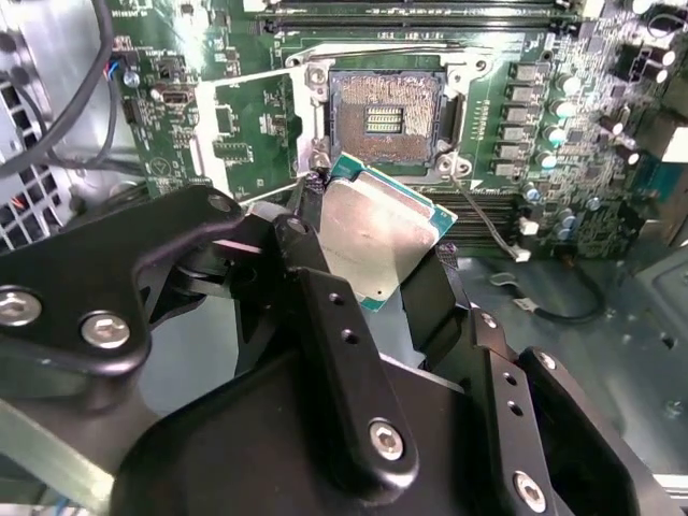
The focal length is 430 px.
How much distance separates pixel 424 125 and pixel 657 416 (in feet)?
0.58

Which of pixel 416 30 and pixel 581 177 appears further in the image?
pixel 581 177

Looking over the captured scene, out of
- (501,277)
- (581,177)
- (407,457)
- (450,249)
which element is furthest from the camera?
(501,277)

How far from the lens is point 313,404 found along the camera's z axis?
0.07 metres

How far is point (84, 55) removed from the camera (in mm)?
232

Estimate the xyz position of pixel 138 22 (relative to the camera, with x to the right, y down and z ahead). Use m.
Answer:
(-0.101, -0.116, 0.208)

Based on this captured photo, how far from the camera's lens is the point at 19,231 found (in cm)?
24.1

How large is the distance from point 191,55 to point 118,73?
42 mm

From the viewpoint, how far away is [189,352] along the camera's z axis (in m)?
0.22

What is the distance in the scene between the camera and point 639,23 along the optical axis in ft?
0.66

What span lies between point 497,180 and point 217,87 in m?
0.17

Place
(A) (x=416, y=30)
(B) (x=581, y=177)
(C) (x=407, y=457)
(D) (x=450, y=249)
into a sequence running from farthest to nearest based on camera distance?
1. (B) (x=581, y=177)
2. (A) (x=416, y=30)
3. (D) (x=450, y=249)
4. (C) (x=407, y=457)

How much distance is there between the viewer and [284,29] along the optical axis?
205 millimetres

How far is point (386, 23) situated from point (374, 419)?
193mm

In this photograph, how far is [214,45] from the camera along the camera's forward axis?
21.3 centimetres

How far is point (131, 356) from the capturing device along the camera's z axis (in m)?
0.06

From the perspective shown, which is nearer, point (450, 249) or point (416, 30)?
point (450, 249)

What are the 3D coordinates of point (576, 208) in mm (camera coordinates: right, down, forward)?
(143, -29, 258)

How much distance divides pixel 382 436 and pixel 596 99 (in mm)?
230

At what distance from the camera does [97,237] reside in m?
0.08

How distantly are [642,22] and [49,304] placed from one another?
0.26 metres

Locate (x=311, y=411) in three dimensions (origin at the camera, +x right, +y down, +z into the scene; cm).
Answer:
(-0.5, 2.6, 7.0)
